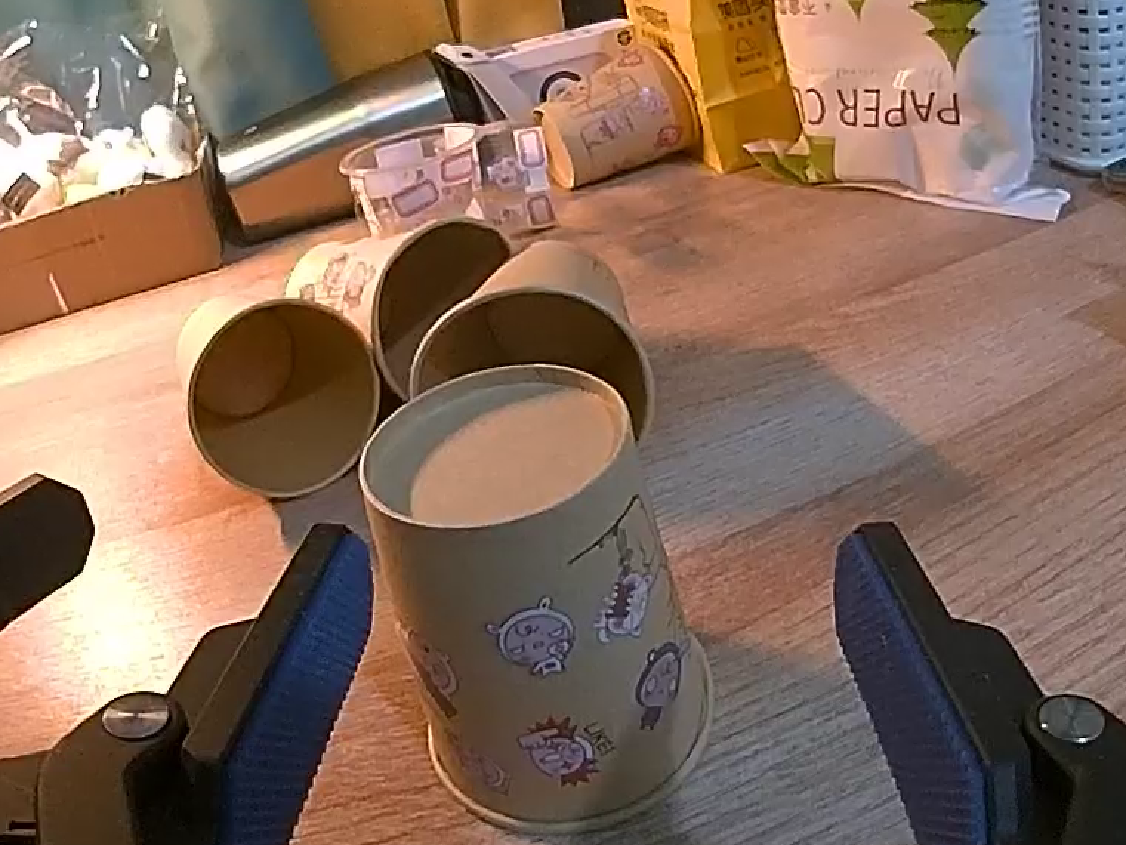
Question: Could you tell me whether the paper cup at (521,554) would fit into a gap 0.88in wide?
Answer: nope

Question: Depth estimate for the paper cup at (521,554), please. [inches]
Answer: 5.9

